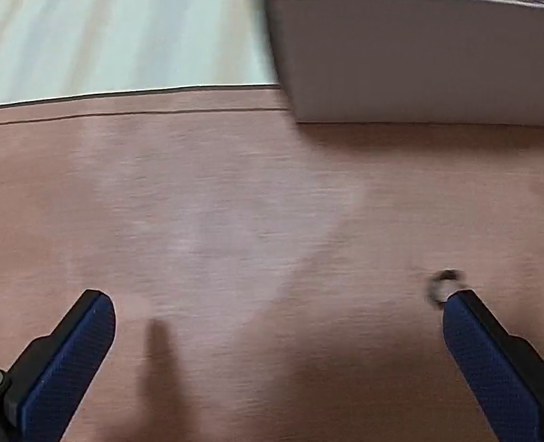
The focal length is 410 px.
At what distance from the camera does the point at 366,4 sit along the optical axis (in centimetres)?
8.5

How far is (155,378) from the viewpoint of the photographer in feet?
0.45

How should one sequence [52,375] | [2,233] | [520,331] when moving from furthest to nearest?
[2,233]
[520,331]
[52,375]

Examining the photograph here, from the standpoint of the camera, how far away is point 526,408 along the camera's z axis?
6.4 centimetres

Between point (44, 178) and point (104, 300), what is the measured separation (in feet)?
0.28

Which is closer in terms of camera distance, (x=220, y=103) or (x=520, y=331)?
(x=520, y=331)

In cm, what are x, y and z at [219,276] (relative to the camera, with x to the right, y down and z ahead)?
(-1.8, 2.0, 14.2)

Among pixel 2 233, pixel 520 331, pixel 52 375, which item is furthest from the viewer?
pixel 2 233

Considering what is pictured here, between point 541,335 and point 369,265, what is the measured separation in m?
0.07

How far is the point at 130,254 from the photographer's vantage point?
0.486 ft

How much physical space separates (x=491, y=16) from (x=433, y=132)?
0.213ft

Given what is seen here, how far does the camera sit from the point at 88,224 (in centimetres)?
15.3

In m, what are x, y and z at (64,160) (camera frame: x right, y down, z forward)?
(-0.092, -0.025, 0.163)

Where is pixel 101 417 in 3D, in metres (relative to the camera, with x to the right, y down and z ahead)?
(-0.064, 0.076, 0.134)

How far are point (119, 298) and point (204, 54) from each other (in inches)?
4.27

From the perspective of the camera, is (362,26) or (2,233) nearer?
(362,26)

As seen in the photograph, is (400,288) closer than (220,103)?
Yes

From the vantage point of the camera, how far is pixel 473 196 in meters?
0.14

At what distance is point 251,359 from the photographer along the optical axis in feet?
0.44

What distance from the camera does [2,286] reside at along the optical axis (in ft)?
0.50

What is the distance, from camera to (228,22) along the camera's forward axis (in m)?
0.17

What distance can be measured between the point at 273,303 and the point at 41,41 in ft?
0.61

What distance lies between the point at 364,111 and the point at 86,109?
0.402 feet
